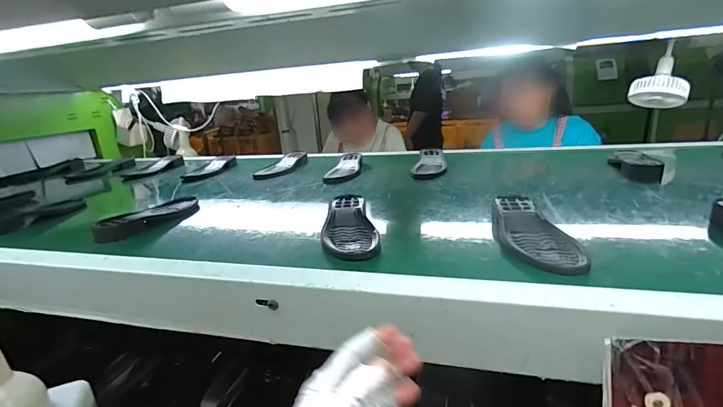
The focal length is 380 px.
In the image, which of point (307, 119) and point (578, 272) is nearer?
point (578, 272)

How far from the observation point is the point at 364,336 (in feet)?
1.046

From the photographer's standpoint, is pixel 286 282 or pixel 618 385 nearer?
pixel 618 385

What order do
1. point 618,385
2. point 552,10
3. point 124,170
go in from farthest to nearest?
point 124,170
point 552,10
point 618,385

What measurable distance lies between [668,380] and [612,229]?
0.255 meters

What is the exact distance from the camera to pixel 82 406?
0.513 m

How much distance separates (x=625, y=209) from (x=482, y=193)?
22.4 cm

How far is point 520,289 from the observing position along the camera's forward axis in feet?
1.207

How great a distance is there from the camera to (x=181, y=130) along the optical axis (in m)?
1.702

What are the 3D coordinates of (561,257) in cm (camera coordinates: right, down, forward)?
(23.0, 6.3, 44.2)

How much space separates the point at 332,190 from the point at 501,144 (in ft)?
3.275

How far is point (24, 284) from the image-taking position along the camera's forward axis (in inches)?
25.95

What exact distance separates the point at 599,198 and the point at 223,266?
59.6 centimetres

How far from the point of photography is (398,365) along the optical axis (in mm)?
334

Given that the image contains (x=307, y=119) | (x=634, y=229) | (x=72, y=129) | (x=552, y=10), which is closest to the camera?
(x=634, y=229)

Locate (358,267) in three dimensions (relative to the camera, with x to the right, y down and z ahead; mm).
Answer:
(-4, 80, 478)

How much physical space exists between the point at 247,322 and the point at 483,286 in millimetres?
274

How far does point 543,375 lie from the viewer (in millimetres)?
365

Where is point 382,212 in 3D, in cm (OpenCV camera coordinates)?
(3.4, 1.5, 63.1)

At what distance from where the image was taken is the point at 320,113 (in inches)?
93.72

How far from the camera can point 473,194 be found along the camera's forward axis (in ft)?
2.379

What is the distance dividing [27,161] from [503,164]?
1.710 metres

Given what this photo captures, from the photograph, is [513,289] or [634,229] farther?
[634,229]
